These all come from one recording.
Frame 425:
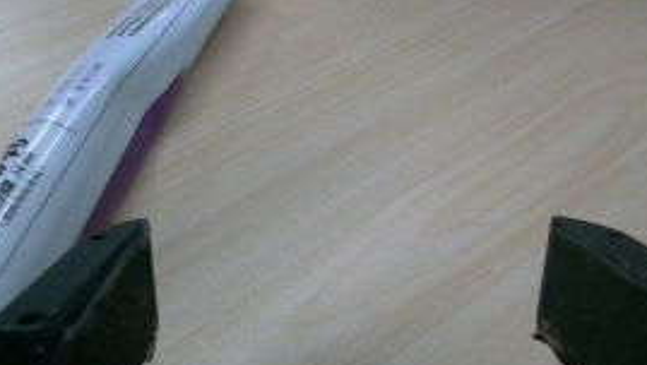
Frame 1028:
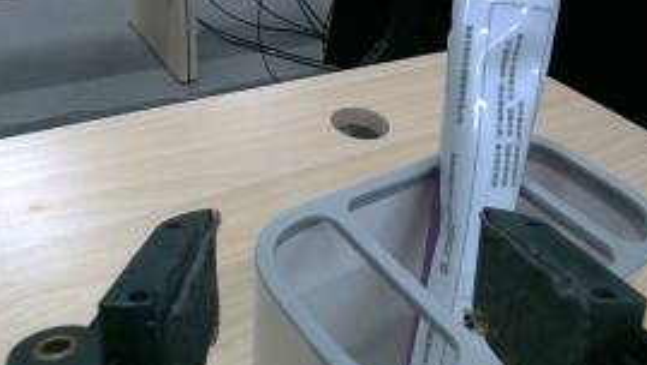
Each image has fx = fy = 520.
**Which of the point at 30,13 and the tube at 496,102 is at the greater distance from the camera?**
The point at 30,13

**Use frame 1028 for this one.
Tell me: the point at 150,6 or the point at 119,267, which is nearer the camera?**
The point at 119,267

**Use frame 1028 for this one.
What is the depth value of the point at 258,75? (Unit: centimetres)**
Roughly 179.7 cm

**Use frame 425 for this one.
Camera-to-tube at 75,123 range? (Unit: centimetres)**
Roughly 14.0 cm

